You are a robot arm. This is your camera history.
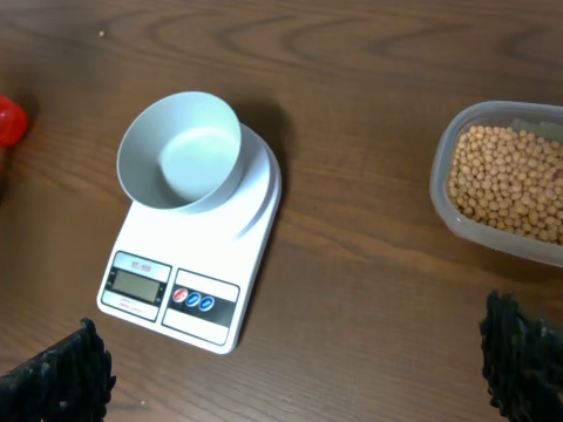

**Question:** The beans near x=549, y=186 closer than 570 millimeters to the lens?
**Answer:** yes

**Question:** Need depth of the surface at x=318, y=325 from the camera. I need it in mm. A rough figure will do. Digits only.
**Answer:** 341

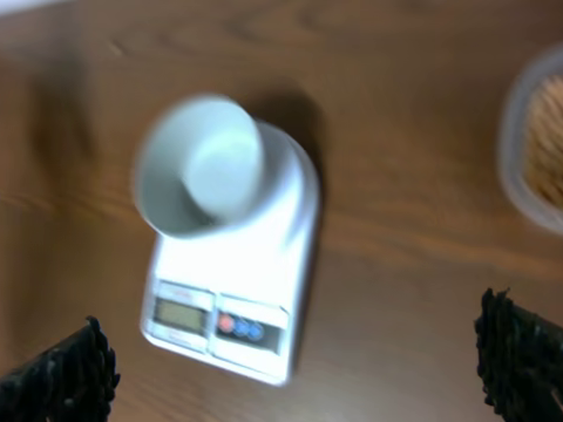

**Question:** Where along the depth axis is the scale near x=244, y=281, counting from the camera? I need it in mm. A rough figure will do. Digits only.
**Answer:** 330

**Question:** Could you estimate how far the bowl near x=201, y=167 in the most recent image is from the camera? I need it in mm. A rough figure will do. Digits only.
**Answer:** 357

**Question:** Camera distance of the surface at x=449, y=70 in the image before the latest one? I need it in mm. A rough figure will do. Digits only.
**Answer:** 400

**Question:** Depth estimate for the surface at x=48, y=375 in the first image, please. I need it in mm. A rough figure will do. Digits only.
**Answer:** 77

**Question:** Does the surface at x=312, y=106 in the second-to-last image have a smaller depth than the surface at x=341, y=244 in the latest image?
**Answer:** no

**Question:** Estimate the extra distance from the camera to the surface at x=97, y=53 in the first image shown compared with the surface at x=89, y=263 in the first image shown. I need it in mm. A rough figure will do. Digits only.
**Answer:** 115

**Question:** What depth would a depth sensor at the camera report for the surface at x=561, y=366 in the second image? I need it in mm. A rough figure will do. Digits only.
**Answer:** 65

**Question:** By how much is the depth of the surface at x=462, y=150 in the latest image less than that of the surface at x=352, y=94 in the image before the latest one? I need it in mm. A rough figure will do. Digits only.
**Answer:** 110

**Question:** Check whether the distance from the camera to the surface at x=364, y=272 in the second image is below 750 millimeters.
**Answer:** yes

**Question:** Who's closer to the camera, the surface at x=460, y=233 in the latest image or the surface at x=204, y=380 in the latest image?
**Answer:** surface at x=460, y=233 in the latest image

